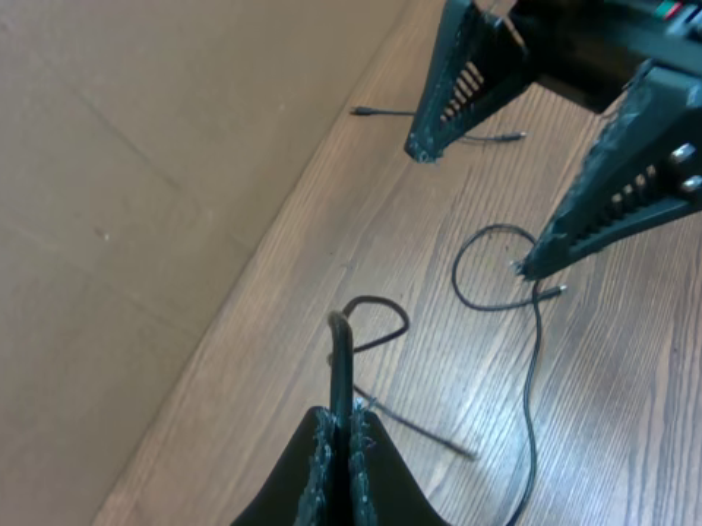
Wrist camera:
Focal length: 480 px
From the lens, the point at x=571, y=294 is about 55.4 centimetres away.
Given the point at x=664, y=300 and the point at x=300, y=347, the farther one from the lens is the point at x=300, y=347.
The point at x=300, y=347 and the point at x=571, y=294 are 34.4 centimetres apart.
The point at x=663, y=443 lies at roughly 46.3 centimetres from the camera.
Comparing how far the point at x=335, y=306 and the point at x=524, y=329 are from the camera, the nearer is the point at x=524, y=329.
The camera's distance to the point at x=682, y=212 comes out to 18.0 centimetres.
